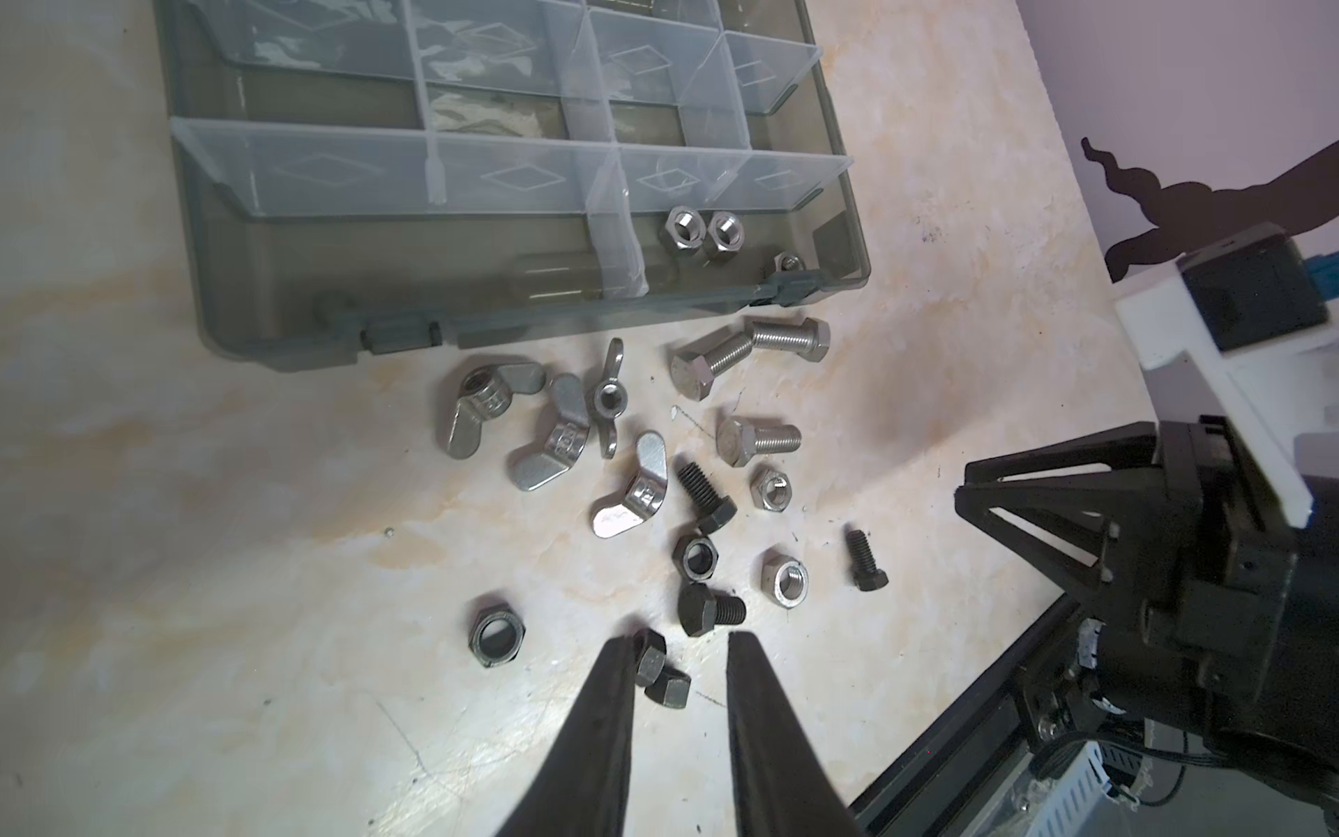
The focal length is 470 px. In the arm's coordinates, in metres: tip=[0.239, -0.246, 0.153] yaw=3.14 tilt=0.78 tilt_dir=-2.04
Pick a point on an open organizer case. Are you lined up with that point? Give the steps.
Open organizer case: at (239, 289)
Spot straight below the gripper: (552, 580)
Gap right in the picture ≈ -0.122 m
Gap up in the picture ≈ 0.104 m
Picture right, in the arm's axes = (cos(yaw), sin(yaw)) = (cos(3.14), sin(3.14)) = (-1.000, 0.002)
Picture up, in the arm's axes = (-sin(yaw), cos(yaw)) = (-0.002, -1.000)
Move = gap right · picture right + gap up · picture up = -0.122 · (-1.000, 0.002) + 0.104 · (-0.002, -1.000) = (0.122, -0.104) m
New position = tip + move = (0.239, -0.246) + (0.122, -0.104) = (0.361, -0.350) m
Distance to move = √(0.122² + (-0.104)²) = 0.160 m
Lined up (within 0.02 m)? 0.160 ≥ 0.02, so no
